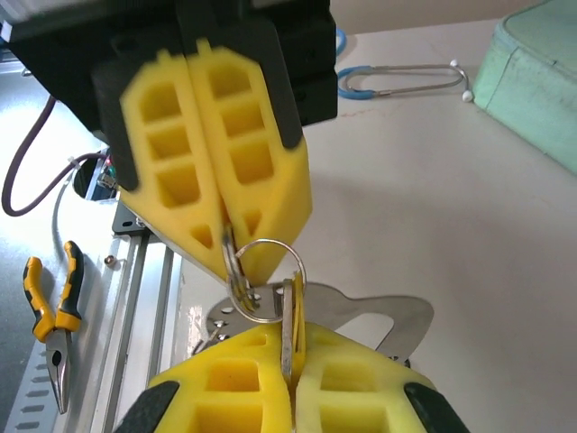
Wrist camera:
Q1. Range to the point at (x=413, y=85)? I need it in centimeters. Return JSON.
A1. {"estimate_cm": 48.3}

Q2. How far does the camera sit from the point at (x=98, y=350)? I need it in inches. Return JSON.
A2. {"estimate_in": 12.1}

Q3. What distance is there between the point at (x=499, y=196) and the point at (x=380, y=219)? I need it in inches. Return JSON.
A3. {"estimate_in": 5.1}

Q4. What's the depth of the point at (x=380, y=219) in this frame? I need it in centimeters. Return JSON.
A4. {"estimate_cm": 36.2}

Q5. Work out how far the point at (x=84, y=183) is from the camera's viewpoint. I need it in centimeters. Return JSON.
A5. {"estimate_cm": 42.8}

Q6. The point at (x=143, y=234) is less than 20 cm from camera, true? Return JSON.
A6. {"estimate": false}

